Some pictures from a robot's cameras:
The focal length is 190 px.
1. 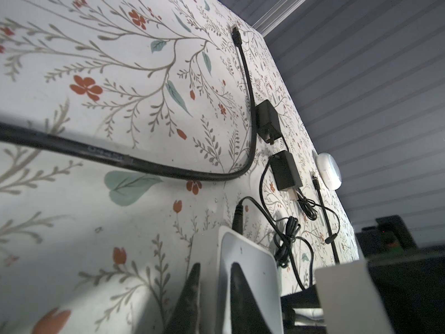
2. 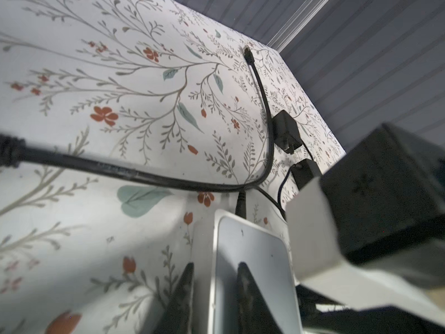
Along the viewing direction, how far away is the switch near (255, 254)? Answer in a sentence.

The switch near (255, 254) is at a depth of 11.5 cm.

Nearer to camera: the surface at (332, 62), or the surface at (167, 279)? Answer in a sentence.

Of the surface at (332, 62) and the surface at (167, 279), nearest the camera position is the surface at (167, 279).

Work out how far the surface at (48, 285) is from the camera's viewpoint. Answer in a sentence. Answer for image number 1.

The camera's distance to the surface at (48, 285) comes out to 6.3 cm.

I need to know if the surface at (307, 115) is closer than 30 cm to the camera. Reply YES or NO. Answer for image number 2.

NO

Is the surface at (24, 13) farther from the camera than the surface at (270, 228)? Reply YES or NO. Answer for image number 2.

NO

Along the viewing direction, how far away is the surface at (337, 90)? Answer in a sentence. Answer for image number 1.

From the lens, the surface at (337, 90) is about 61.1 cm away.

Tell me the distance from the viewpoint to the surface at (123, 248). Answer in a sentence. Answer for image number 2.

Measured from the camera, the surface at (123, 248) is 8.9 cm away.

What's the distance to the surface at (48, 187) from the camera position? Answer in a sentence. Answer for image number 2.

The surface at (48, 187) is at a depth of 8.0 cm.

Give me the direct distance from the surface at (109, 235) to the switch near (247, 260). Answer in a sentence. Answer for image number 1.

Measured in 3D, the distance from the surface at (109, 235) to the switch near (247, 260) is 7.8 cm.

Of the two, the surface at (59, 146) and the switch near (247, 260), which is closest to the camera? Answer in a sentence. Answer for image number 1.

Depth-wise, of the surface at (59, 146) and the switch near (247, 260), the nearer is the surface at (59, 146).

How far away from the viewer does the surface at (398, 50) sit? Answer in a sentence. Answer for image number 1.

The surface at (398, 50) has a depth from the camera of 52.5 cm.

